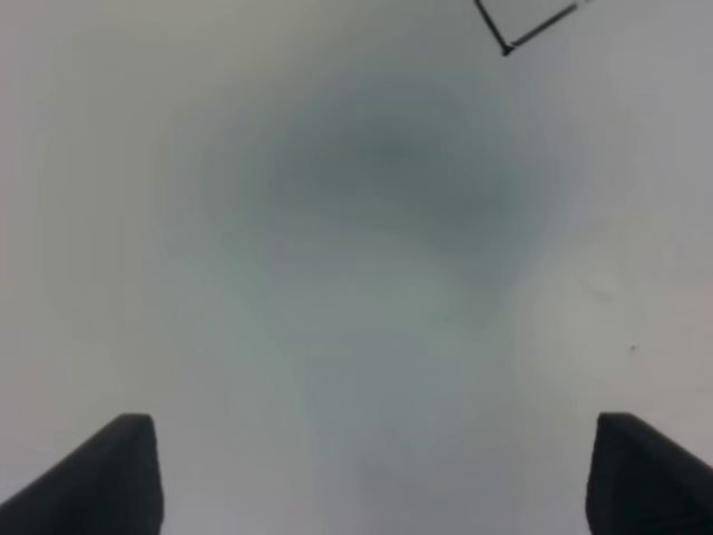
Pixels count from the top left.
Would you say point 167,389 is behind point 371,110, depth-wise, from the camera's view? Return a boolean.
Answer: true
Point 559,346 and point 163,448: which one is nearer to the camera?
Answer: point 559,346
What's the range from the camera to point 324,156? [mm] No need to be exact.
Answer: 334 mm
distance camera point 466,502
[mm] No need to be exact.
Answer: 358 mm
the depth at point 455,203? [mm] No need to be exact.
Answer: 327 mm
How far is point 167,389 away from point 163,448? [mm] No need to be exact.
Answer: 36 mm
